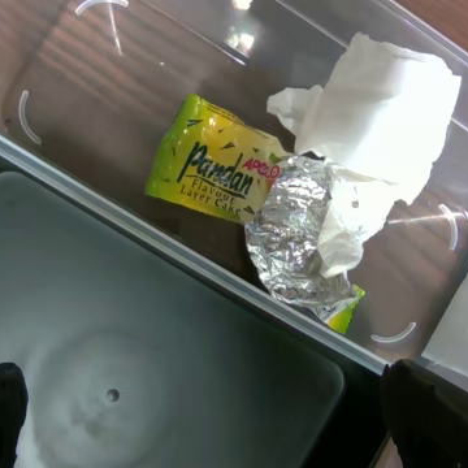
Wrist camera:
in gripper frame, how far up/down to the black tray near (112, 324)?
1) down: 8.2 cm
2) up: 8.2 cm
1) down: 8.2 cm
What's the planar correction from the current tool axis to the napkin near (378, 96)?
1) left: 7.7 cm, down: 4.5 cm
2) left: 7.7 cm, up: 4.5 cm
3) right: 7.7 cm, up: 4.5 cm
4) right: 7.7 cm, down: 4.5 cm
3) right: 7.7 cm, up: 4.5 cm
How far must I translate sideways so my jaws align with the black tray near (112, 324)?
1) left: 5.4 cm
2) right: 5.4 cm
1) left: 5.4 cm
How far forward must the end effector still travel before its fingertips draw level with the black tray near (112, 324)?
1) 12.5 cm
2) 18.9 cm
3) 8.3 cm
1) 12.5 cm
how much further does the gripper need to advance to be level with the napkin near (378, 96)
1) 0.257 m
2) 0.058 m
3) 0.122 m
3) 0.122 m
